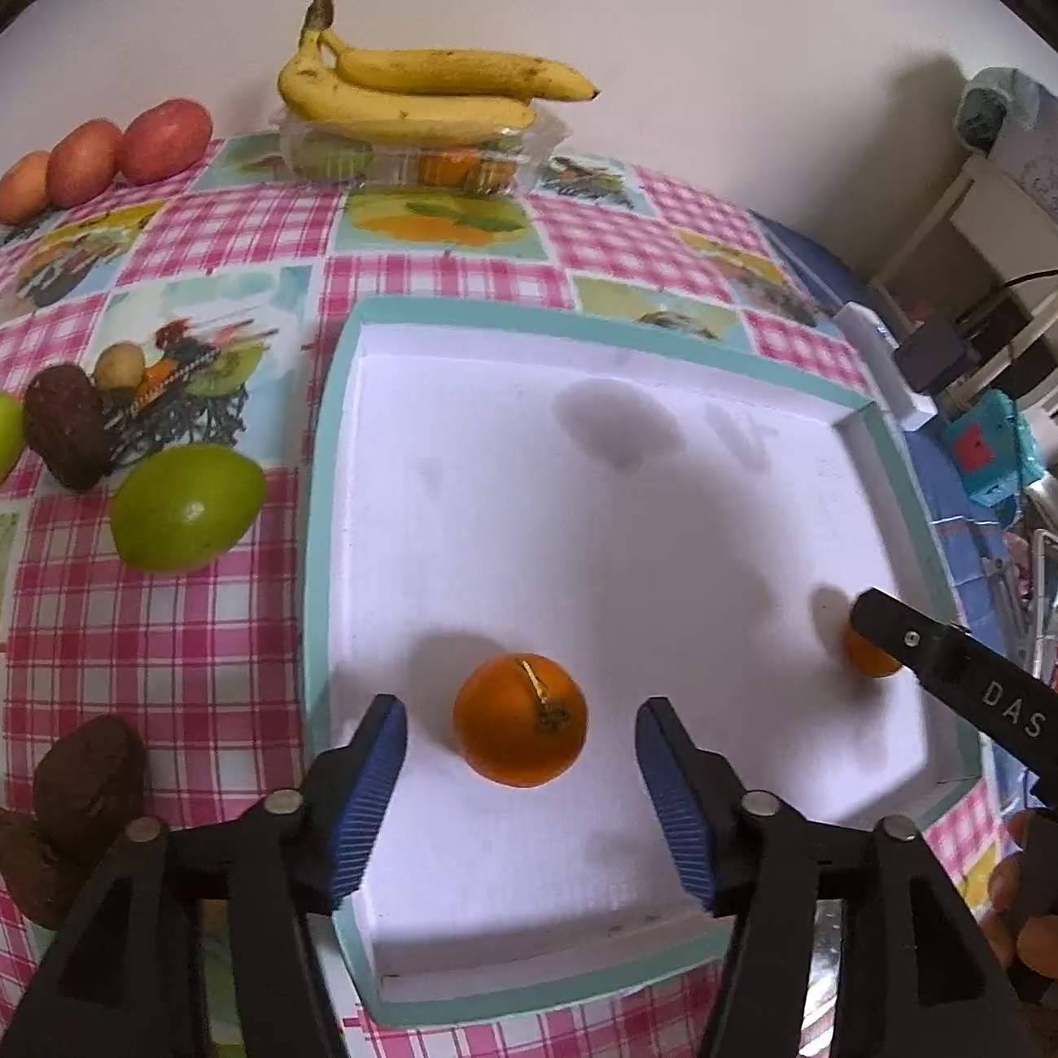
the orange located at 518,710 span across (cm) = 3.4
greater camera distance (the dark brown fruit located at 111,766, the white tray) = white tray
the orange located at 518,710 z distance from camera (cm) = 11.9
